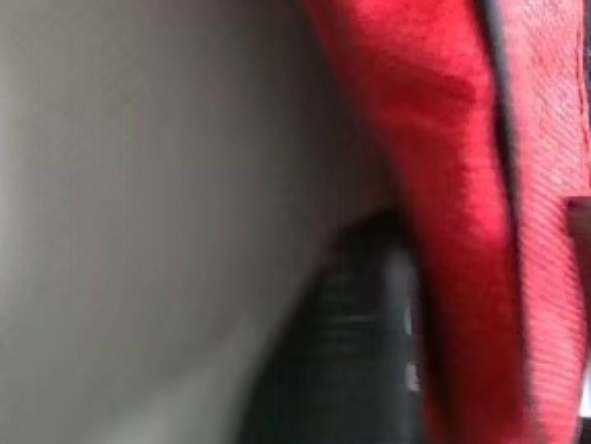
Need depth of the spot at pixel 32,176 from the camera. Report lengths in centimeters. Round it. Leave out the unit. 8
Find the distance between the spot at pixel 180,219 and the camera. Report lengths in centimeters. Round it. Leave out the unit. 10
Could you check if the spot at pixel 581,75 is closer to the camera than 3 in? no
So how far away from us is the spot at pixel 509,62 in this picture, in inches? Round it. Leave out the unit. 3
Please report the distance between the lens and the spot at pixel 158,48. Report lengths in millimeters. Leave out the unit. 91
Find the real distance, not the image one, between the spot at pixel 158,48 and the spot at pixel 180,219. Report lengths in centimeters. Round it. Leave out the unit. 2
